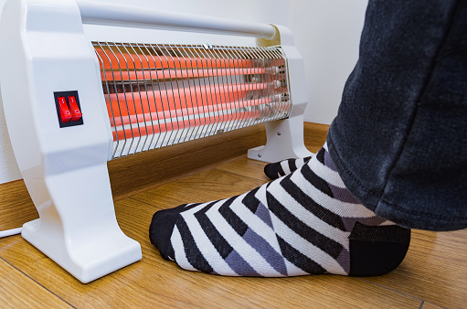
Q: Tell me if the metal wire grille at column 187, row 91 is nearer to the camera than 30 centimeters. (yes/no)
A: No
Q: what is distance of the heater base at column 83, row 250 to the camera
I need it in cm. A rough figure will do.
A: Its depth is about 51 centimeters.
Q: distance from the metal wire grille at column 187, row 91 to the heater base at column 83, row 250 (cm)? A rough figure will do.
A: Estimated: 24 centimeters.
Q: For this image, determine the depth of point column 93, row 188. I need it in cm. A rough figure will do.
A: 52 centimeters or so.
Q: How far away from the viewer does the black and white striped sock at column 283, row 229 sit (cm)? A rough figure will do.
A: That's 50 centimeters.
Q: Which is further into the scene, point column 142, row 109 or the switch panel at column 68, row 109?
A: Point column 142, row 109 is further away.
